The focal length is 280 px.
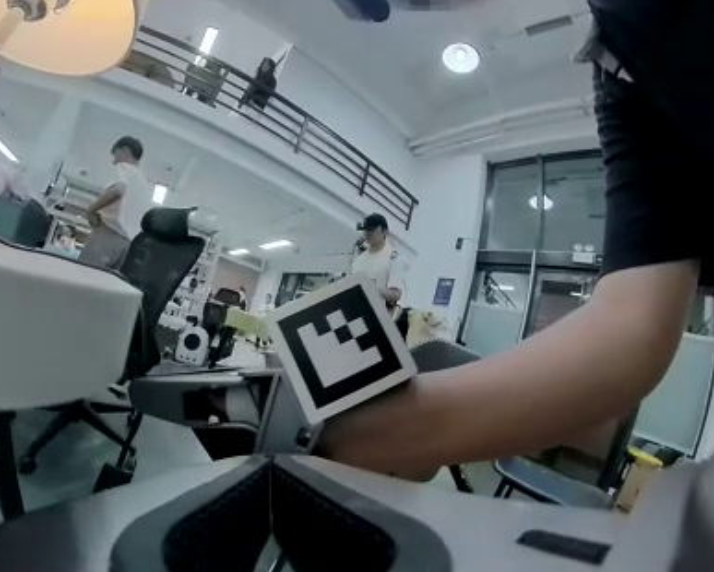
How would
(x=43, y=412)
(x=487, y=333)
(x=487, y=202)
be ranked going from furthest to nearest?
1. (x=487, y=202)
2. (x=487, y=333)
3. (x=43, y=412)

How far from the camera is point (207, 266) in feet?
9.460

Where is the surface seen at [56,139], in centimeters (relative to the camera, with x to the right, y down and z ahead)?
(-263.5, -155.7, 152.5)

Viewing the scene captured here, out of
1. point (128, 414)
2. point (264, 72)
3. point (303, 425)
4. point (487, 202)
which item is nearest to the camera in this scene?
point (303, 425)

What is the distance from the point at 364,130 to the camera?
4636mm

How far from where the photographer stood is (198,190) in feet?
12.850

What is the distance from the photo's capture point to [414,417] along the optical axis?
15.2 cm

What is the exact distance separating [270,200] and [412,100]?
3539mm

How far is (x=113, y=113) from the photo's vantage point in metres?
1.946

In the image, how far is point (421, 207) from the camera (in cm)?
541.6

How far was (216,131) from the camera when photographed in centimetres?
266.9

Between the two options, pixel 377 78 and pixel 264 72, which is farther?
pixel 377 78

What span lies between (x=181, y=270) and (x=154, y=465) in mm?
853

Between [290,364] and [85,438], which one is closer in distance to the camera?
[290,364]

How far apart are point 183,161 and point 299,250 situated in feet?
10.261

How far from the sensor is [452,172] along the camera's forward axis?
5155mm

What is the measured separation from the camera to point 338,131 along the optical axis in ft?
13.866

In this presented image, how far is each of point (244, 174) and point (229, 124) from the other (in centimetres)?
62.9

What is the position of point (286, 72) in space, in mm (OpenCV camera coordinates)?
(-816, -3173, 3607)

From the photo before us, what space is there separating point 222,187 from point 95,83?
7.082 feet

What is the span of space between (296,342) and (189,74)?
4069 millimetres

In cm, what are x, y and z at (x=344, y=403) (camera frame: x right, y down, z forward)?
(-0.5, 6.0, 13.7)

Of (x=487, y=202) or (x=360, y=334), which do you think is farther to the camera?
(x=487, y=202)
